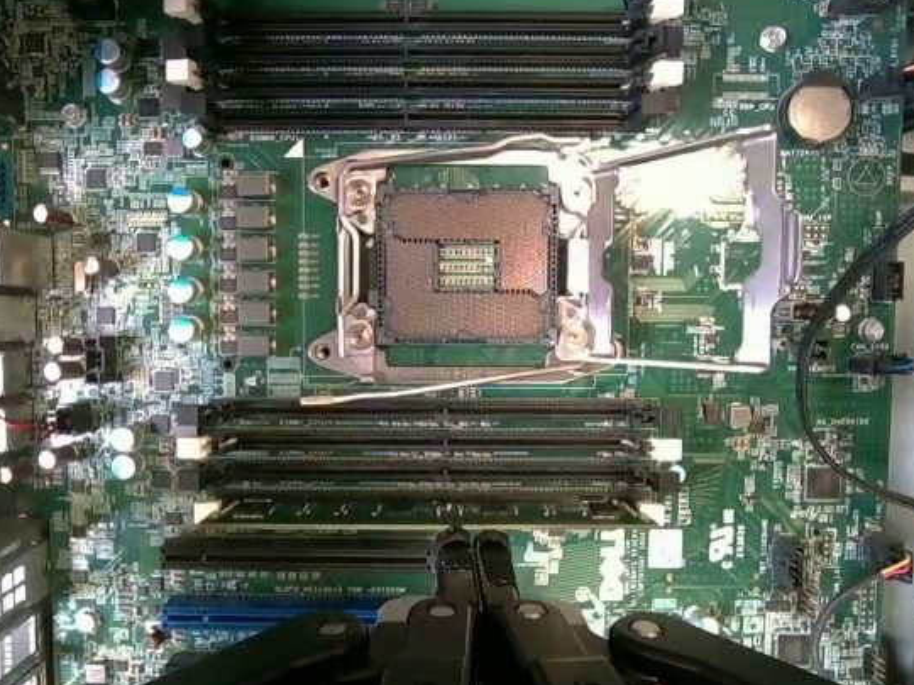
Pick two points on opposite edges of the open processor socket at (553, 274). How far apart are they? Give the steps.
Physical size ≈ 7.4 cm
Opposite edges: (548, 138), (557, 366)
Size in the image = √((557 − 548)² + (366 − 138)²) = 228 px
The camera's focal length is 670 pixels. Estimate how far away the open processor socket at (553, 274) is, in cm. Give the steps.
Depth = focal length × physical size ÷ size in the image = 670 × 7.4 ÷ 228 = 21.7 cm
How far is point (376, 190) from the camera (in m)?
0.216
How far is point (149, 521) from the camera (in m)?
0.226
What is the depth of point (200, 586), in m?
0.228
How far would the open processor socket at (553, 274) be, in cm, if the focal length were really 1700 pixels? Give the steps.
Depth = focal length × physical size ÷ size in the image = 1700 × 7.4 ÷ 228 = 55.2 cm
